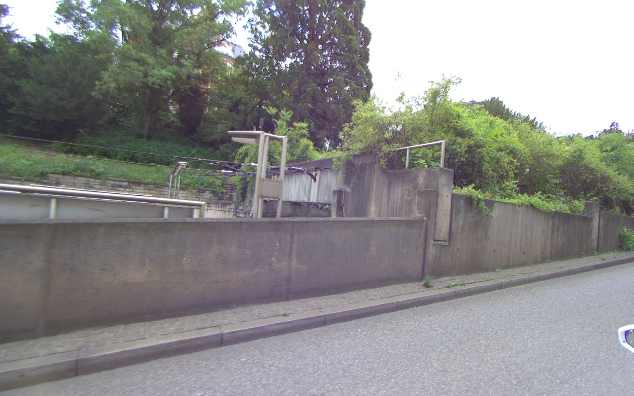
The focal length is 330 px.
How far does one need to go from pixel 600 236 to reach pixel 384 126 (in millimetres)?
7267

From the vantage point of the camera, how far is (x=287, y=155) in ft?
45.9

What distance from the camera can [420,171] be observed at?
6.00 metres

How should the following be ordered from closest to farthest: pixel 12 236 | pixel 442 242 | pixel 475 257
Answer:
pixel 12 236 → pixel 442 242 → pixel 475 257

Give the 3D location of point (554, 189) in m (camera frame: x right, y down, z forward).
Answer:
(6.83, -0.30, 9.45)

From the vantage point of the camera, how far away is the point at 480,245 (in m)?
6.47

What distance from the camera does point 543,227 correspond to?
764 centimetres

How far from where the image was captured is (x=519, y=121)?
397 inches

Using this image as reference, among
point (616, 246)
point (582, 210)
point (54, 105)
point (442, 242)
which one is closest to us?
point (442, 242)

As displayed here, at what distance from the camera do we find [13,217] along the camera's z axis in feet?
9.66

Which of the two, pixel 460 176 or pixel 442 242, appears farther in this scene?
pixel 460 176

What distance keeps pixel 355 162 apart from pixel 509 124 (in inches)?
232

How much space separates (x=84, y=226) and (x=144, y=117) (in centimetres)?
2904

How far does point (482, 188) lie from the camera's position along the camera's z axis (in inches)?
312

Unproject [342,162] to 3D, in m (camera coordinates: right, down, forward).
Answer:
(0.57, -0.90, 8.05)

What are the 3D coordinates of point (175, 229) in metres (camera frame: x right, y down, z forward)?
(-1.58, 0.31, 3.57)

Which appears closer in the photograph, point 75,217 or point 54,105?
point 75,217

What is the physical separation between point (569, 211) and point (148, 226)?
31.1 feet

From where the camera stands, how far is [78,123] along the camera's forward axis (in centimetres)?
2638

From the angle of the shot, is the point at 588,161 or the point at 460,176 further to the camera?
the point at 588,161

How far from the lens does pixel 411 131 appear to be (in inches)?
284

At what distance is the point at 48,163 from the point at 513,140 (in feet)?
74.4

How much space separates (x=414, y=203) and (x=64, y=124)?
27.3m
